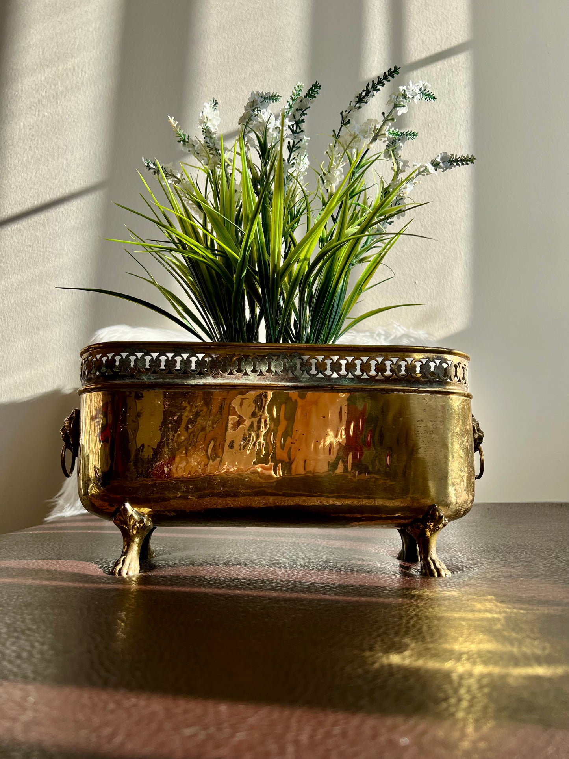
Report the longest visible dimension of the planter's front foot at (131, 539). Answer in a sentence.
Measured along its longest side, the planter's front foot at (131, 539) is about 4.9 centimeters.
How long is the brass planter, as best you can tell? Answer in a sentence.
Measured along its longest side, the brass planter is about 29.6 centimeters.
